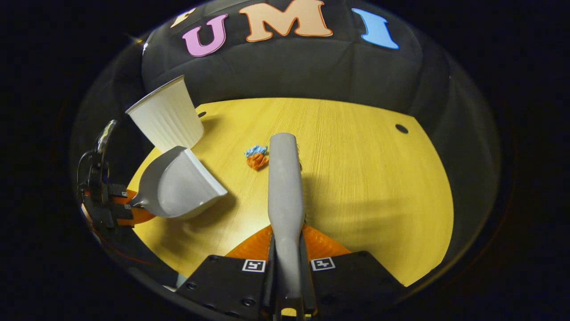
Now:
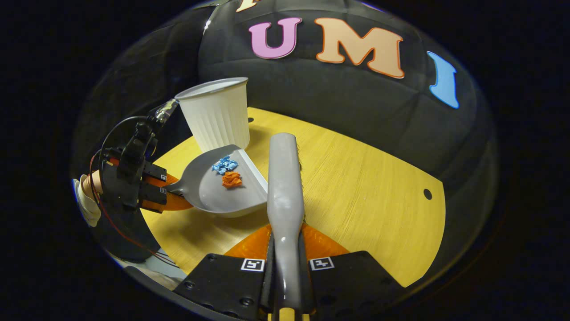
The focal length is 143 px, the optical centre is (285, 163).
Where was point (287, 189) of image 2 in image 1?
moved
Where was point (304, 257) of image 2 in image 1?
on the gripper
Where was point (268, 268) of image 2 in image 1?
on the gripper
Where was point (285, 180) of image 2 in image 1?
moved
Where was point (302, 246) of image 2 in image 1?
on the gripper
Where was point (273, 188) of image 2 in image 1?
moved
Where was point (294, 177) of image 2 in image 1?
moved
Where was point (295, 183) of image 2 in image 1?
moved
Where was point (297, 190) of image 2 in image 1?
moved
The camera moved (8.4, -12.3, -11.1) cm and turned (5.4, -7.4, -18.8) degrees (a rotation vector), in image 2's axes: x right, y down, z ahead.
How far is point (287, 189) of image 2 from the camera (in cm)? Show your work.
Same point in image 1: it moved, so can't triangulate
Depth by eye ≈ 11.8 cm
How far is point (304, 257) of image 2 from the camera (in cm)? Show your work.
Same point in image 1: it moves with the camera, so can't triangulate
Depth by eye ≈ 7.6 cm
